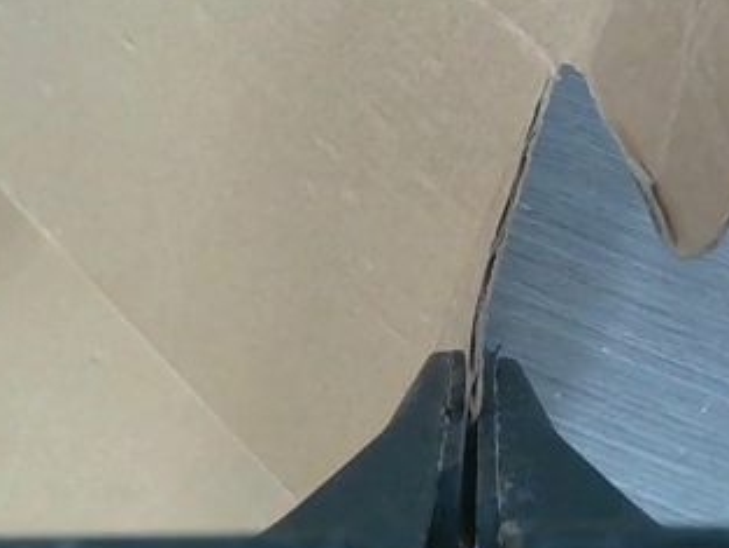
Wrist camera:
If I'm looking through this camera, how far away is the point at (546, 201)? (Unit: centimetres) 35.9 cm.
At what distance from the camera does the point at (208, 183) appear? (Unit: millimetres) 236 mm.
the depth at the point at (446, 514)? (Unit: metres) 0.086 m.
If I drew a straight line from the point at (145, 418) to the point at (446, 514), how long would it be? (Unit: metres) 0.307 m.
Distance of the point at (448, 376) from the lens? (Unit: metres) 0.128 m.
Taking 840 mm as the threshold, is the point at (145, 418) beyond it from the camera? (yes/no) No.
